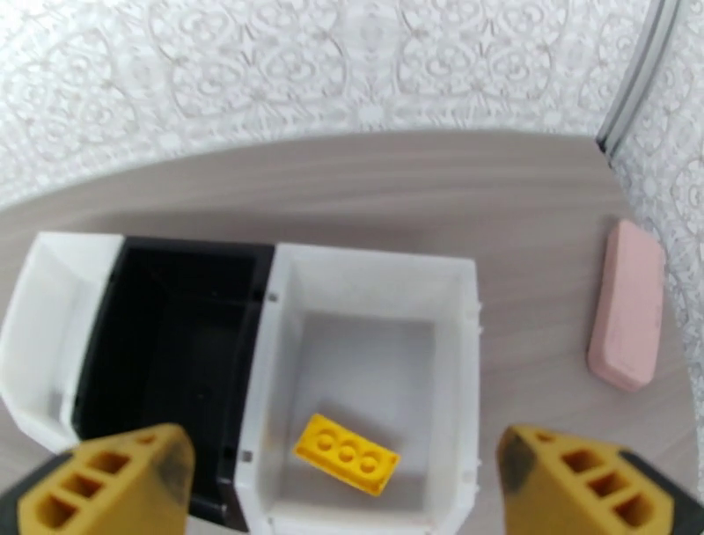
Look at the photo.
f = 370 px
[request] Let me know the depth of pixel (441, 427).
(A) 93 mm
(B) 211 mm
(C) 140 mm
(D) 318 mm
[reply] B
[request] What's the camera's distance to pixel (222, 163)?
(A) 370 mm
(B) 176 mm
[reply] A
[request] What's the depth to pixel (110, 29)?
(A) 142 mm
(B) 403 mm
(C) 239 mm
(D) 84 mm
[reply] C
